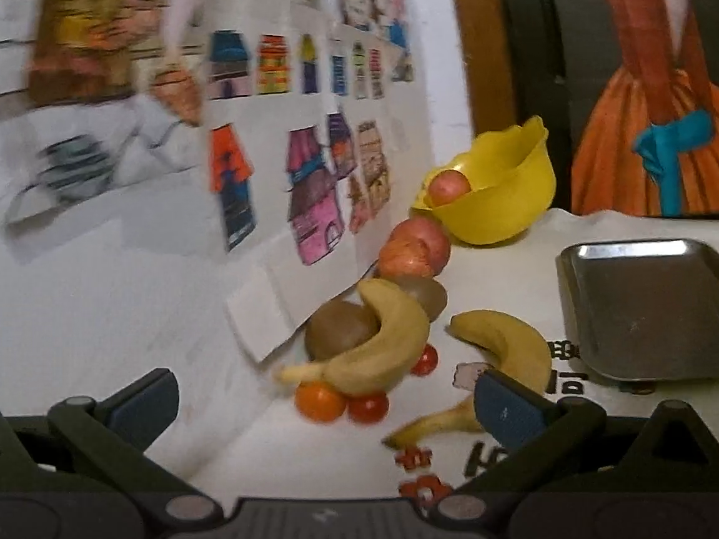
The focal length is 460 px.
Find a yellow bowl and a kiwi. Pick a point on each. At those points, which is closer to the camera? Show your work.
Yellow bowl: at (490, 209), depth ≈ 54.2 cm
Kiwi: at (341, 325), depth ≈ 34.4 cm
Compare the depths: 34.4 < 54.2
Answer: kiwi
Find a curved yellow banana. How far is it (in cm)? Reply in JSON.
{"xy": [372, 367], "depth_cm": 28.2}
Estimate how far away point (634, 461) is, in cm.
6.1
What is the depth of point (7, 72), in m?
0.15
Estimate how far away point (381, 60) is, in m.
0.53
